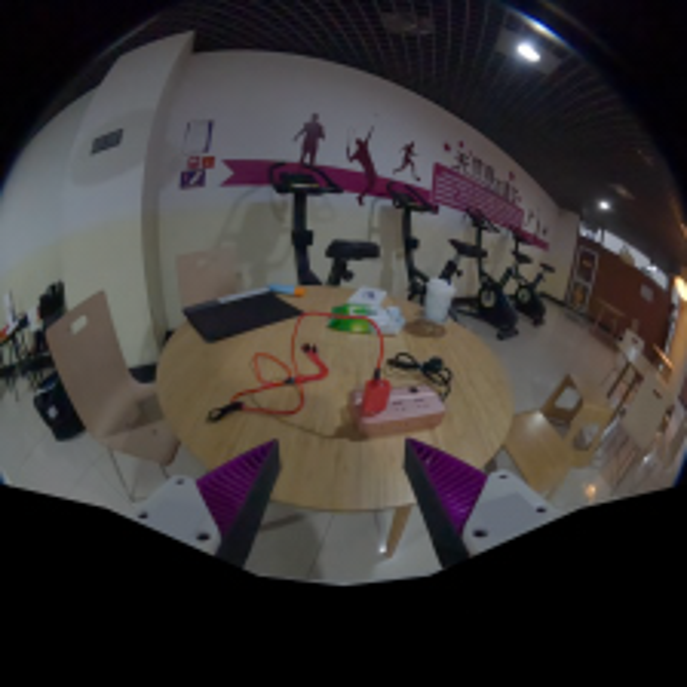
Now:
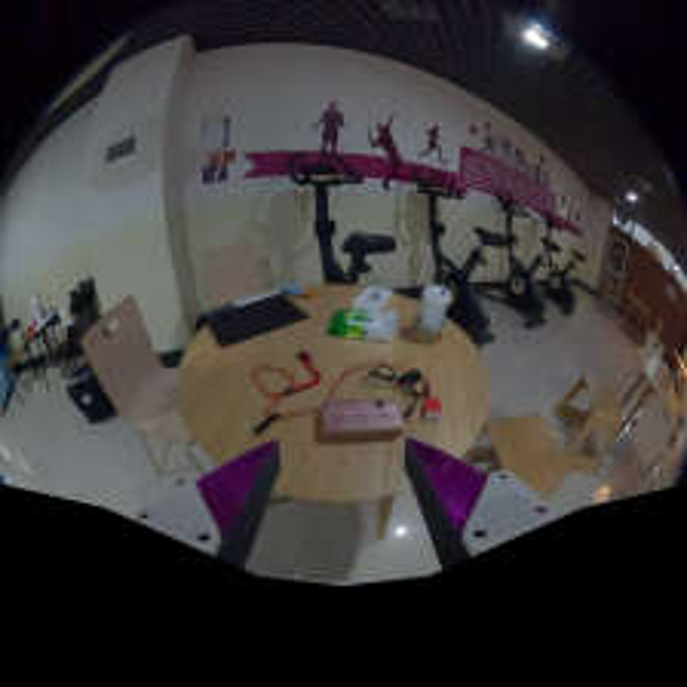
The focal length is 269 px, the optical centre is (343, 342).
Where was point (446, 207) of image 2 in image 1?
[418, 222]
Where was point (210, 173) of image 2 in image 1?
[187, 178]
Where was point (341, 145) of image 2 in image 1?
[320, 158]
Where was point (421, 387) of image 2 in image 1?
[447, 375]
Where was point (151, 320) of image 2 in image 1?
[119, 331]
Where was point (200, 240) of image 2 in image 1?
[172, 249]
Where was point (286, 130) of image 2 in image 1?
[267, 139]
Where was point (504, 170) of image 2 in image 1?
[474, 186]
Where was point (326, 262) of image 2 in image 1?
[302, 273]
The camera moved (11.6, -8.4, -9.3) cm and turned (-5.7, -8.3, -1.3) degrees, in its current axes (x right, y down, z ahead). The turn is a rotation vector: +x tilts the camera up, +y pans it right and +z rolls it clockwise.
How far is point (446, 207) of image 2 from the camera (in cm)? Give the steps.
In image 1: (418, 222)
Lens distortion: too large to triangulate
Depth by eye: about 250.7 cm
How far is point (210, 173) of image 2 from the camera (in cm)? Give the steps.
In image 1: (187, 178)
Lens distortion: too large to triangulate
Depth by eye: about 157.2 cm
